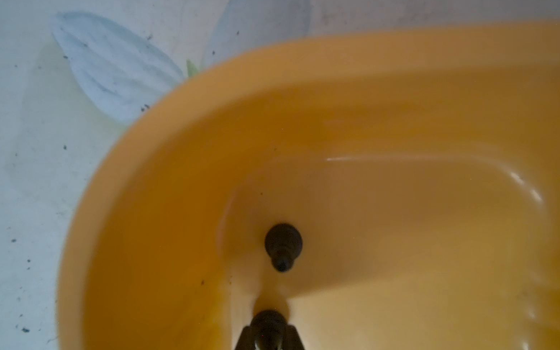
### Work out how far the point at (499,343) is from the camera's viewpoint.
4.2 inches

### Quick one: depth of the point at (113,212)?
1.6 inches

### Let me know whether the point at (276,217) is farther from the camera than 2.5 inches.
Yes

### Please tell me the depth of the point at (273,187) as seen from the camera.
3.9 inches

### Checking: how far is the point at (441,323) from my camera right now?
4.1 inches

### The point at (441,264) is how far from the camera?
4.1 inches

